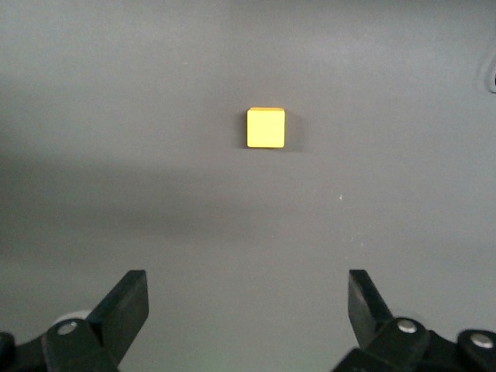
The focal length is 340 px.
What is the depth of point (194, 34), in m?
0.490
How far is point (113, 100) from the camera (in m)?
0.513
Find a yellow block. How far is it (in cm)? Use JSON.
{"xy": [266, 121], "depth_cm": 46.0}
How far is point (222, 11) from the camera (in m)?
0.483
